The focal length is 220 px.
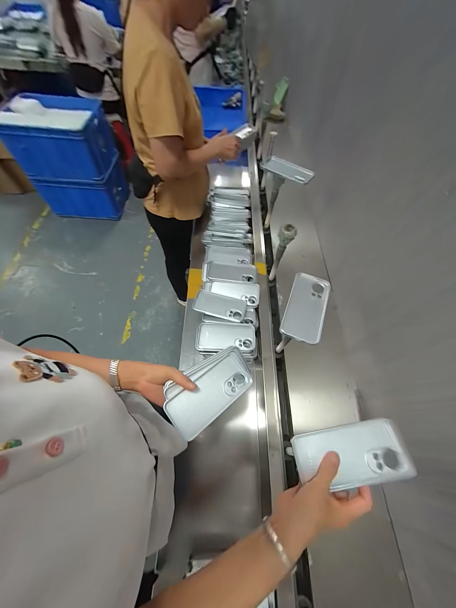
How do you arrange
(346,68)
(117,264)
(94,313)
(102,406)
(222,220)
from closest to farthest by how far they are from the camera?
1. (102,406)
2. (346,68)
3. (222,220)
4. (94,313)
5. (117,264)

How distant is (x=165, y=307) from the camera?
5.314ft

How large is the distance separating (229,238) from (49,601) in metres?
0.867

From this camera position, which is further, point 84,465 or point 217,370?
point 217,370

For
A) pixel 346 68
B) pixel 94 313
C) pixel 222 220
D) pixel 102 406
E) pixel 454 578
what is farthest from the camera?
pixel 94 313

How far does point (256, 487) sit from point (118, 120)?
286.0 centimetres

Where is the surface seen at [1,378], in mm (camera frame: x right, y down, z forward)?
(-200, 67, 188)

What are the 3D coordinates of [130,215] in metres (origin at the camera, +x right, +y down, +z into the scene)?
(-0.930, -0.835, 2.119)

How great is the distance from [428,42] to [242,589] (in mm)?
1149

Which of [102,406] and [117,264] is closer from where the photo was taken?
[102,406]

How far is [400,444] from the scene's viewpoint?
31.9cm

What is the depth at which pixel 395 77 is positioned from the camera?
64.9cm

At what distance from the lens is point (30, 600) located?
0.120 meters

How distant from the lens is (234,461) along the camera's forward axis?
2.560 feet

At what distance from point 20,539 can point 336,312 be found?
81.6cm

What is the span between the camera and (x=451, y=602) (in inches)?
13.08

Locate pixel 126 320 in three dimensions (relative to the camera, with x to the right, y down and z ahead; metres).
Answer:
(-0.736, 0.125, 1.571)

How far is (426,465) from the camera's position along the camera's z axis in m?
0.390

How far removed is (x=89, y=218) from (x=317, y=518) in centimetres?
248.4

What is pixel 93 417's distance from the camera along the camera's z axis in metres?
0.226

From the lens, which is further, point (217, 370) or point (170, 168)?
point (170, 168)

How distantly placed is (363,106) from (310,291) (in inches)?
26.55

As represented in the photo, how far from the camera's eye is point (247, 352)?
0.616 meters
